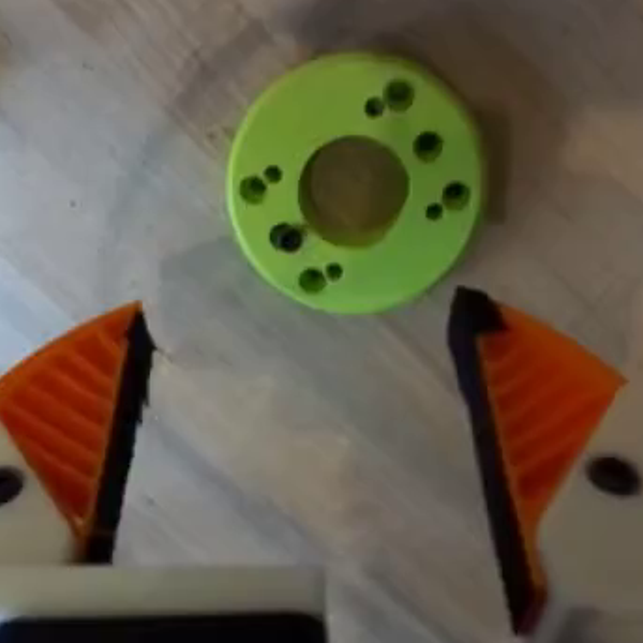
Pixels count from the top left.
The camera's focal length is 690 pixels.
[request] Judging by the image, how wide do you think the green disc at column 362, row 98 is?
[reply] 0.090m
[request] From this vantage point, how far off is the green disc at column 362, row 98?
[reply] 0.231m
